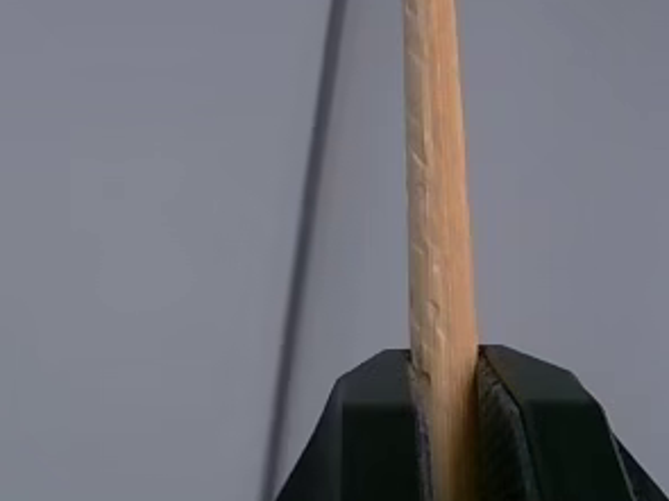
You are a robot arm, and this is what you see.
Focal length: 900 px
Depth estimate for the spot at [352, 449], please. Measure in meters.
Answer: About 0.070 m
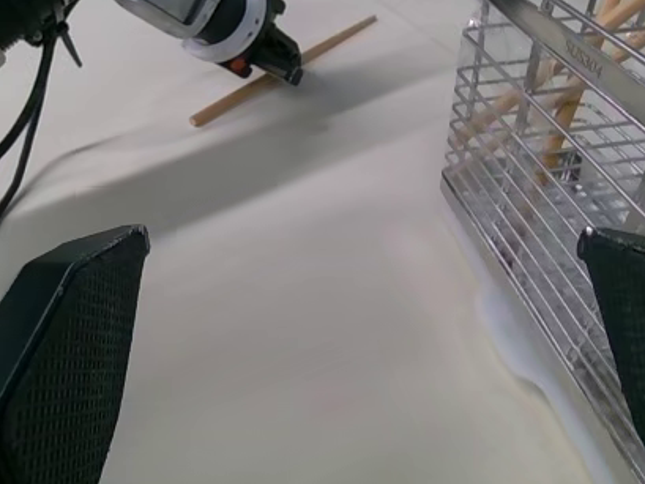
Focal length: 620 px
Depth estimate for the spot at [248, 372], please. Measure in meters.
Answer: About 0.285 m
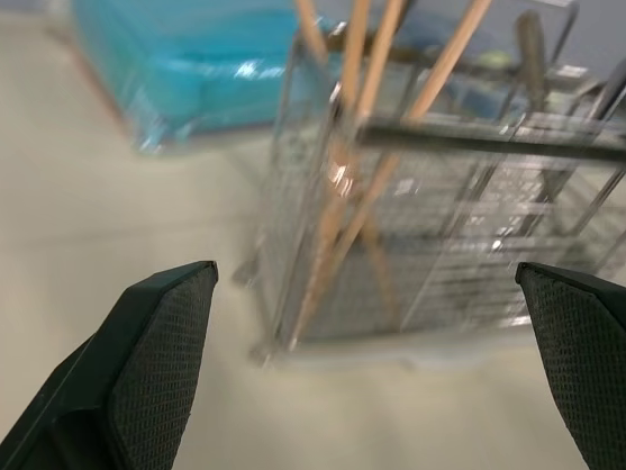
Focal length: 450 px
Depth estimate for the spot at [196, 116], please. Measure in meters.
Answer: About 0.350 m
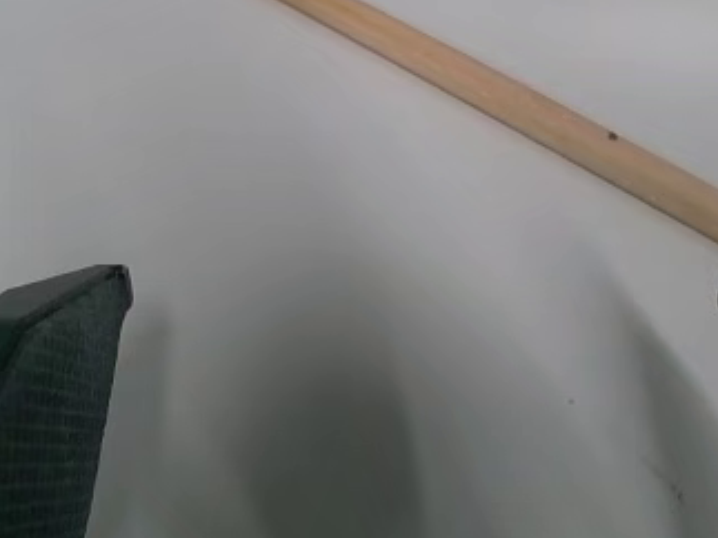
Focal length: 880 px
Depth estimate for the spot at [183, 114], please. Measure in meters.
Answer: About 0.158 m
